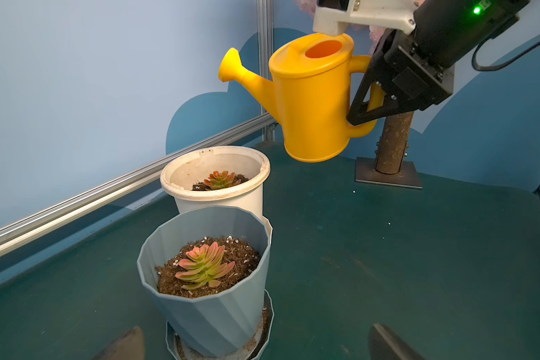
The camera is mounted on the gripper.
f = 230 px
Query: Determine the displacement, expressed in the gripper frame, that brings the fingertips to the yellow watering can near column 309, row 98.
Result: 60 mm right, 62 mm up, 215 mm forward
Query: What advance is still needed to bring the fingertips level with the blue pot near column 212, row 318?
Result: approx. 73 mm
Query: Along the approach axis only, how far from the fingertips to the white pot near column 263, row 167?
Result: approx. 256 mm
Query: If you want to line up with the blue pot near column 212, row 318, is it a left or a right move?
Result: left
Query: So if I just push forward from here, do I pass within 17 mm of the white pot near column 263, row 167?
Result: no
